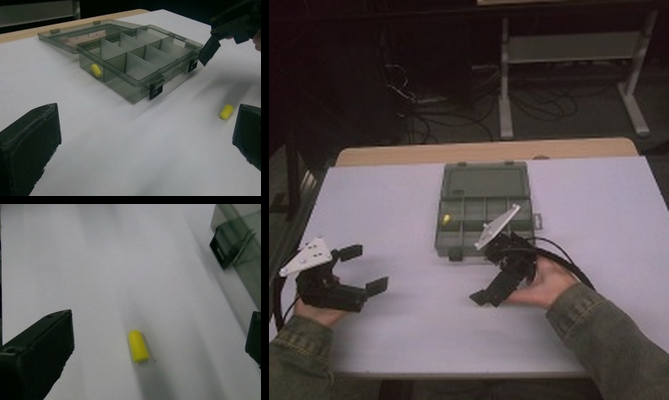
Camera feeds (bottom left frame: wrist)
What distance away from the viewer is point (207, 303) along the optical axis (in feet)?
0.477

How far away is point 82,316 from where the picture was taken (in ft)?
0.547

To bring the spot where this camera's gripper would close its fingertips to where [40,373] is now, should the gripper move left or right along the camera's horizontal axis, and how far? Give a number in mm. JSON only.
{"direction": "left", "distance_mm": 48}

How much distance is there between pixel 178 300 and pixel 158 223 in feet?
0.291

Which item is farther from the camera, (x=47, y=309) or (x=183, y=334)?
(x=47, y=309)

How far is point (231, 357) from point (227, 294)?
5.2 cm

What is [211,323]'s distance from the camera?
0.458 feet

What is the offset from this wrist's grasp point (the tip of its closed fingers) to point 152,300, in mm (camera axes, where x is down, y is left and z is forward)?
(-8, -4, 45)

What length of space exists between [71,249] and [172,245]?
0.355 ft

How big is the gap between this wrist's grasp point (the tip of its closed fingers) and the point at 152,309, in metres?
0.043

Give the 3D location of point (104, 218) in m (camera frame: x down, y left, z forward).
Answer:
(-0.095, 0.030, 0.202)

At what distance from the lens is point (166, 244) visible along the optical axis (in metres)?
0.173

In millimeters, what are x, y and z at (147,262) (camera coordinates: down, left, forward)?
(-38, -17, 171)

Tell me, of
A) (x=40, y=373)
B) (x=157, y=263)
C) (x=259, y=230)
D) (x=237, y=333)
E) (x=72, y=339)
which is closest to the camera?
(x=40, y=373)

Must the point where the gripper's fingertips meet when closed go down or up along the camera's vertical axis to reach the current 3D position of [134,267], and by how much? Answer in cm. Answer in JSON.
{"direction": "up", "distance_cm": 4.0}

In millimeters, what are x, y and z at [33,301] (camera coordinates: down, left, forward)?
(0, 97, 184)

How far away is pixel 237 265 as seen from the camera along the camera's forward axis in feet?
0.462

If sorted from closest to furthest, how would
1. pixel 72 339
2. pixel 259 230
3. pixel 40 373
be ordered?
pixel 40 373 < pixel 72 339 < pixel 259 230

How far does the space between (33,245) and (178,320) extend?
0.184 meters

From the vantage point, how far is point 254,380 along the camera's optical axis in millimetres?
120

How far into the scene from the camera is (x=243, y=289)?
14.2cm

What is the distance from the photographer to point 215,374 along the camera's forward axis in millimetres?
127

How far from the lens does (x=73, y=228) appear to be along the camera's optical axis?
0.679 feet

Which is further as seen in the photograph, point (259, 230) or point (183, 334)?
point (183, 334)

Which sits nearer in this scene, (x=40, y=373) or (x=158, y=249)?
(x=40, y=373)

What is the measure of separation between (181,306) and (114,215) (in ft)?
0.422

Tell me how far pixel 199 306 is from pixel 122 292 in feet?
0.227
